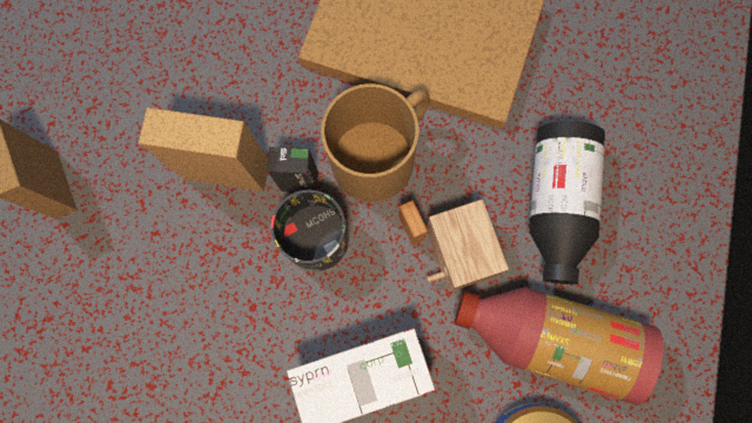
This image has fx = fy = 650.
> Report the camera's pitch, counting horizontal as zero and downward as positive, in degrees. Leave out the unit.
79
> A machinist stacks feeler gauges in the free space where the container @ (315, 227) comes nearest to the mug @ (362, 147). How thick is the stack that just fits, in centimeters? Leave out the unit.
2
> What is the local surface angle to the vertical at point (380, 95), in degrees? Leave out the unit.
0
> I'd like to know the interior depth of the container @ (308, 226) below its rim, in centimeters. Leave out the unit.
6
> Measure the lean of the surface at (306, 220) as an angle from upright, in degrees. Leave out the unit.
90
